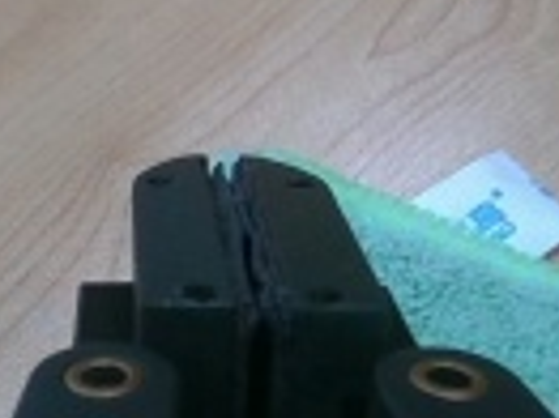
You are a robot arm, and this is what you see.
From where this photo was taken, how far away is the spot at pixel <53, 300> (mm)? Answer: 152 mm.
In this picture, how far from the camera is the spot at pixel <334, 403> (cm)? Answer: 9 cm.
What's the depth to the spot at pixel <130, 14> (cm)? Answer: 18 cm.
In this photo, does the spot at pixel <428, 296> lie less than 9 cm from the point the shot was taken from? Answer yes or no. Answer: No.
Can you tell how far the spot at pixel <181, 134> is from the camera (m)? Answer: 0.17 m.
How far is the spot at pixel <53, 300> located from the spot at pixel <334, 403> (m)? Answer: 0.08 m.
